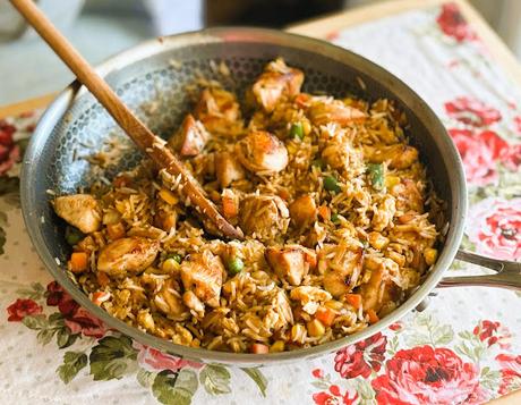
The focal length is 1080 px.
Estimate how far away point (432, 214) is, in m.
0.759
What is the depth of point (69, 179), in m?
0.789
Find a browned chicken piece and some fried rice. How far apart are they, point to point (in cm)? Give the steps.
Browned chicken piece: pixel (127, 255), depth: about 71.5 cm
Fried rice: pixel (284, 209), depth: about 73.6 cm
Gap across the image: about 10.9 cm
Depth gap = 73.6 - 71.5 = 2.1 cm
Distance = sqrt(gap across the image^2 + depth gap^2) = sqrt(10.9^2 + 2.1^2) = 11.1 cm
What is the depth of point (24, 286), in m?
0.758
